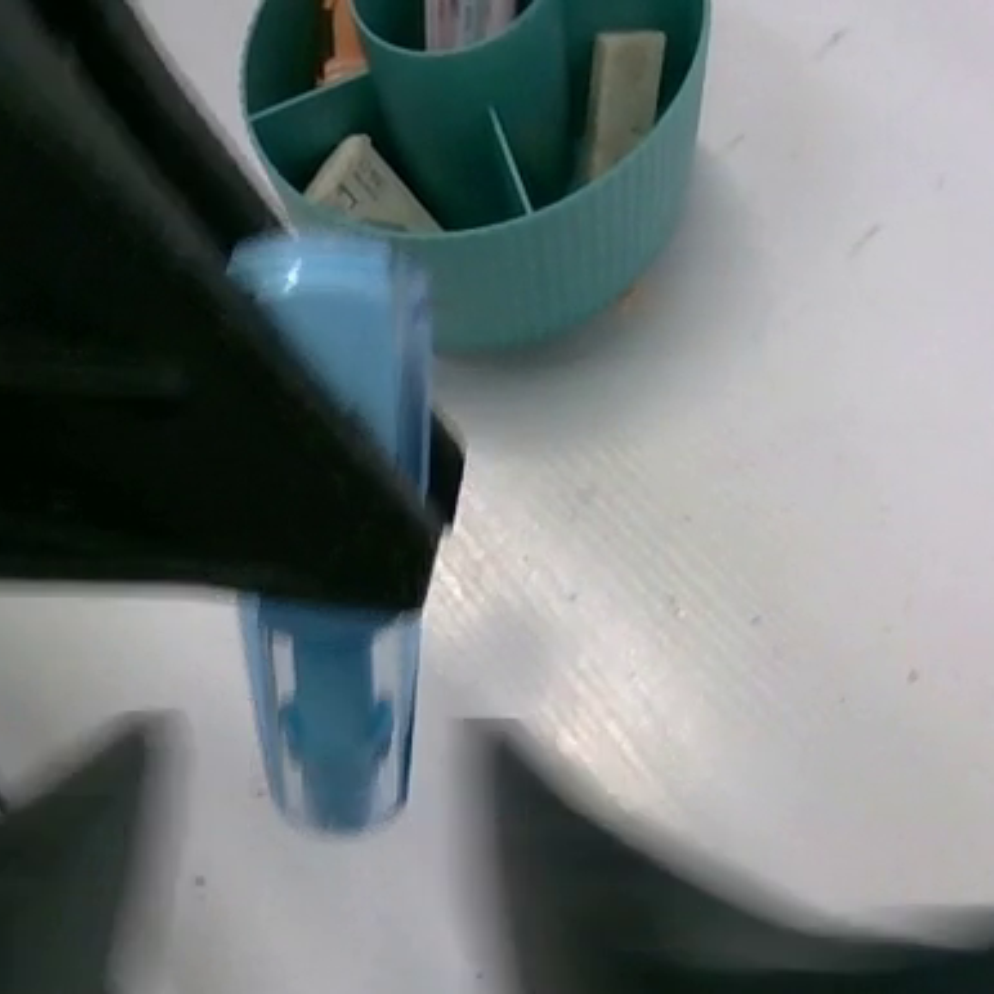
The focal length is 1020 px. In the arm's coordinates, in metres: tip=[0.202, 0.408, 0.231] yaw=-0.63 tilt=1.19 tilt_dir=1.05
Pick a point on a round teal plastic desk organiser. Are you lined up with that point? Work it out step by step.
Round teal plastic desk organiser: at (480, 127)
Going straight down, the gripper lands at: (312, 740)
Error right in the image ≈ 0.016 m
Error up in the image ≈ 0.210 m
Image right, in the arm's axes = (cos(yaw), sin(yaw)) = (cos(-0.63), sin(-0.63)) = (0.808, -0.589)
Image up, in the arm's axes = (-sin(yaw), cos(yaw)) = (0.589, 0.808)
Move = error right × image right + error up × image up = 0.016 × (0.808, -0.589) + 0.210 × (0.589, 0.808) = (0.137, 0.160) m
Target = tip + move = (0.202, 0.408) + (0.137, 0.160) = (0.339, 0.568) m
Distance to move = √(0.137² + 0.160²) = 0.211 m
Lined up (within 0.02 m)? 0.211 ≥ 0.02, so no
